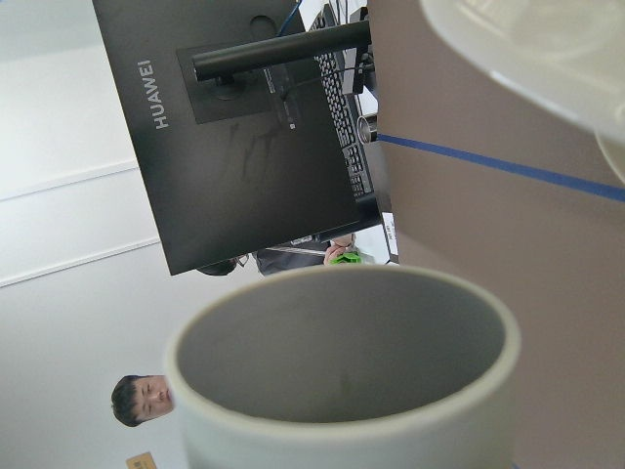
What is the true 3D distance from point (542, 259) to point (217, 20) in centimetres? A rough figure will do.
59
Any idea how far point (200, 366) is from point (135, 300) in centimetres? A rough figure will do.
266
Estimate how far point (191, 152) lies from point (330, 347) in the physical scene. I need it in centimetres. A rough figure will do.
59
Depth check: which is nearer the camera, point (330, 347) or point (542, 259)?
point (330, 347)
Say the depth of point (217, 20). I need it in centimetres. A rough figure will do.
71
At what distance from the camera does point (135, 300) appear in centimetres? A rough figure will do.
257
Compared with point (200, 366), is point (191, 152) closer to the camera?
no
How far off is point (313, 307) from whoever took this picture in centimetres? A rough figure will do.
15
